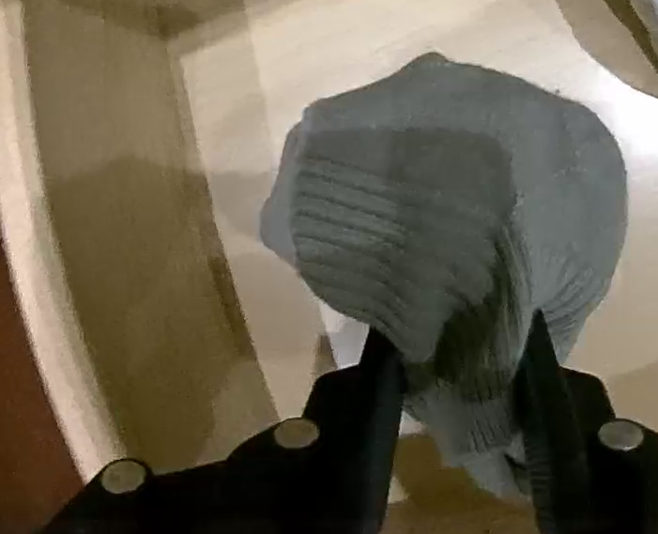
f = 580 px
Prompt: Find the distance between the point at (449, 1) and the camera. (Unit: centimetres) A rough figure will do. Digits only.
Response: 15

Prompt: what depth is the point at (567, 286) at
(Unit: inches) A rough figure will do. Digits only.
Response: 4

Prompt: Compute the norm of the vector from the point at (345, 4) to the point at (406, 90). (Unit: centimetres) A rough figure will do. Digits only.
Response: 7

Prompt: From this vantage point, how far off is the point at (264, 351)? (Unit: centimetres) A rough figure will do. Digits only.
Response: 18

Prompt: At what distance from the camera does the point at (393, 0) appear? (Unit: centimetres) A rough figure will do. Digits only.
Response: 15

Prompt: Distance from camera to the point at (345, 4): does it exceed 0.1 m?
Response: Yes

